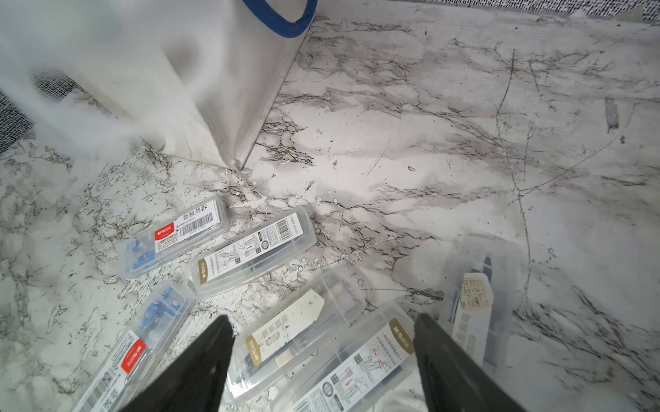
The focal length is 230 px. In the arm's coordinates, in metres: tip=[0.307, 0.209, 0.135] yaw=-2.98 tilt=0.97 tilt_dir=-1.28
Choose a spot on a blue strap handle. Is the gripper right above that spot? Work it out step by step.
Blue strap handle: at (271, 16)
Spot straight below the gripper: (347, 333)
Offset right in the image ≈ -0.055 m
Offset up in the image ≈ 0.261 m
Image right, in the arm's axes = (cos(yaw), sin(yaw)) = (cos(-2.98), sin(-2.98)) = (-0.987, -0.161)
Image up, in the arm's axes = (-sin(yaw), cos(yaw)) = (0.161, -0.987)
Move = offset right × image right + offset up × image up = -0.055 × (-0.987, -0.161) + 0.261 × (0.161, -0.987) = (0.096, -0.249) m
Target = tip + move = (0.307, 0.209) + (0.096, -0.249) = (0.403, -0.040) m
Length of the move = √(0.096² + (-0.249)²) = 0.267 m
Lined up (within 0.02 m)? 0.267 ≥ 0.02, so no
